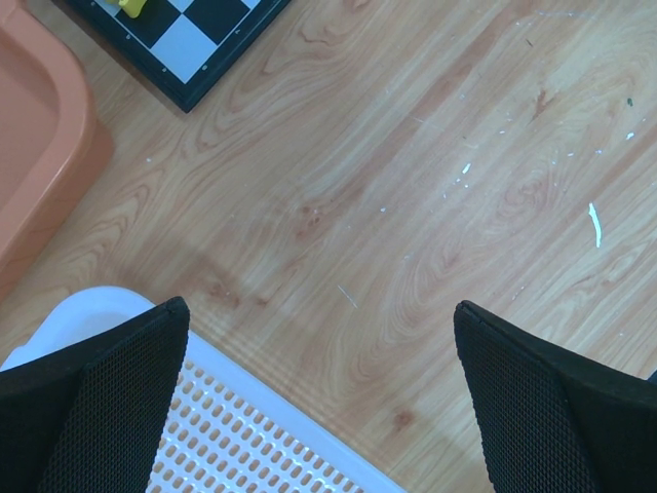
camera depth of the spot at (100, 211) (mm) = 340
camera depth of the spot at (609, 442) (mm) = 70
camera depth of the spot at (420, 43) (mm) = 336
camera depth of the spot at (279, 131) (mm) = 338
camera depth of the spot at (333, 396) (mm) = 340
